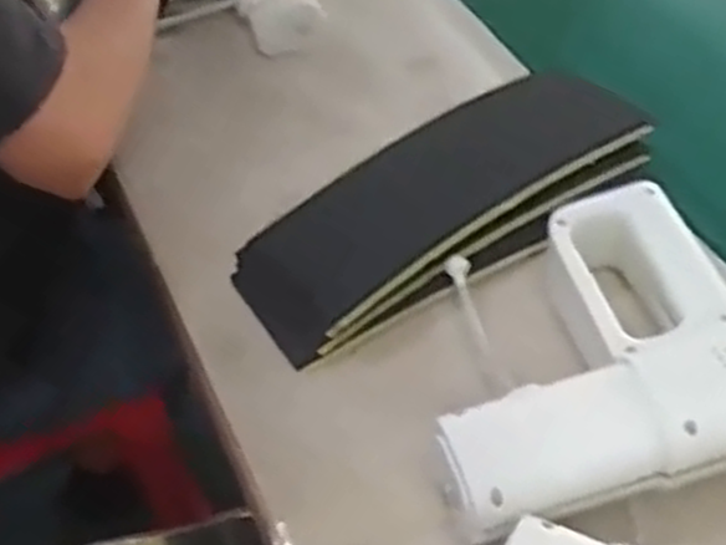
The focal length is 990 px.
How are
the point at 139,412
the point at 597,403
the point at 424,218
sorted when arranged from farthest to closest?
1. the point at 139,412
2. the point at 424,218
3. the point at 597,403

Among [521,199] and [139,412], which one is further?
[139,412]

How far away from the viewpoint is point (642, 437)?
19.65 inches

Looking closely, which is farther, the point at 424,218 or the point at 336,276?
the point at 424,218

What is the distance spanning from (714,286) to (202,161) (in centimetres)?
38.4

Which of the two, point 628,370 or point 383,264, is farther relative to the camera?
point 383,264

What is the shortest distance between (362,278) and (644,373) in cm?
19.6

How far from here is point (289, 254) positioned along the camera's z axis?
0.640 m

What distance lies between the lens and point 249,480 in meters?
0.551

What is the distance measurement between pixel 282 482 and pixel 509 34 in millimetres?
1390

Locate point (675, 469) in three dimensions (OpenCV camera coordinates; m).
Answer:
(0.158, 0.100, 0.506)

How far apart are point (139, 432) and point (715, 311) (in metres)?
0.681

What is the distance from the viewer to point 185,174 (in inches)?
29.38

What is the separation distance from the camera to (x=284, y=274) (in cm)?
63.2

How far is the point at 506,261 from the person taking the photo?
2.143 ft

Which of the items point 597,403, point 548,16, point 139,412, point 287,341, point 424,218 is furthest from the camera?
point 548,16

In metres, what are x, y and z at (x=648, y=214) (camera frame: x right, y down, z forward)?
(0.174, -0.035, 0.611)

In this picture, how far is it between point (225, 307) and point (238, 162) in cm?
16.7

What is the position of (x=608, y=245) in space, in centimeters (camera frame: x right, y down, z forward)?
(15.8, -1.7, 64.5)

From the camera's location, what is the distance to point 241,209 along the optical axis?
758 mm

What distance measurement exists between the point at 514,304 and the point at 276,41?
0.339m

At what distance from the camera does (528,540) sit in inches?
18.41

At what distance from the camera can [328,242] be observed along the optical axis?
2.112 feet
